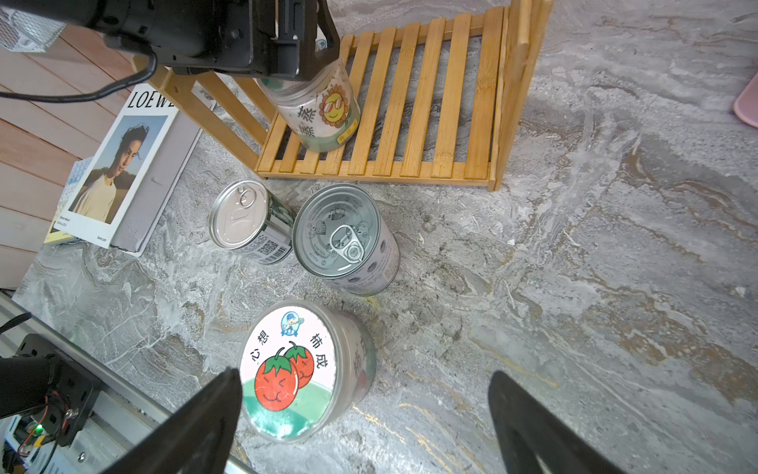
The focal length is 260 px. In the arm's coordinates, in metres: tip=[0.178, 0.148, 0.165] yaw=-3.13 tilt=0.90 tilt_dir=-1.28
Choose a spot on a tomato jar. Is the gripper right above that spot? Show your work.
Tomato jar: pixel (309, 352)
Where the gripper would land: (423, 364)
Offset right in the picture ≈ -0.063 m
Offset up in the picture ≈ 0.008 m
Picture right, in the arm's axes = (cos(yaw), sin(yaw)) = (cos(-3.13), sin(-3.13)) = (-1.000, -0.012)
Picture up, in the arm's axes = (-sin(yaw), cos(yaw)) = (0.012, -1.000)
Move = offset right × picture right + offset up × picture up = -0.063 × (-1.000, -0.012) + 0.008 × (0.012, -1.000) = (0.063, -0.007) m
Target = tip + move = (0.178, 0.148) + (0.063, -0.007) = (0.241, 0.141) m
Length of the move = √(0.063² + (-0.007)²) = 0.063 m
Lined up (within 0.02 m)? 0.063 ≥ 0.02, so no
